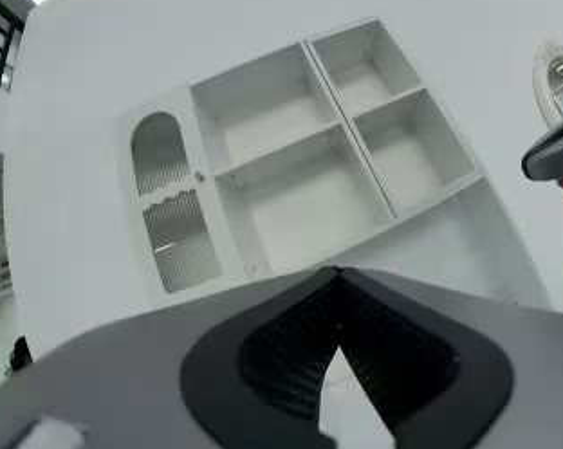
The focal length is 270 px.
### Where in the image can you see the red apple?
Not visible.

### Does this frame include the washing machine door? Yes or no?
No.

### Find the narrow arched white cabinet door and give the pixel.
column 163, row 199

